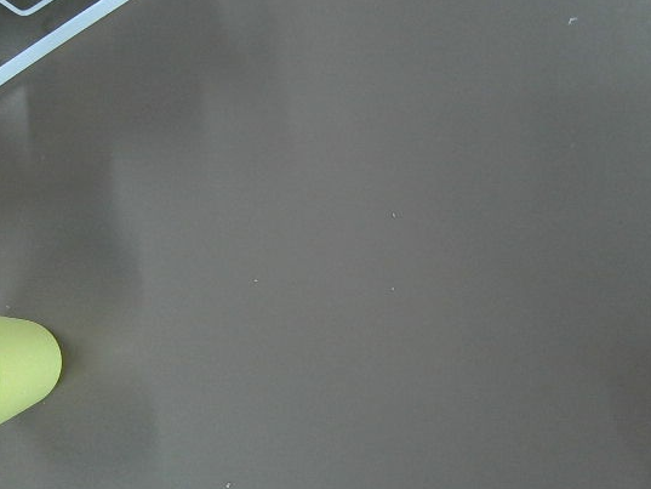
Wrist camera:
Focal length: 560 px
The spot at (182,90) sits 15.3 inches from the camera.
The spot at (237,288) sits 14.7 inches from the camera.
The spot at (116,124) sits 15.3 inches from the camera.
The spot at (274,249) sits 14.7 inches from the camera.
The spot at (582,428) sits 13.8 inches from the camera.
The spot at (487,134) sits 14.6 inches from the camera.
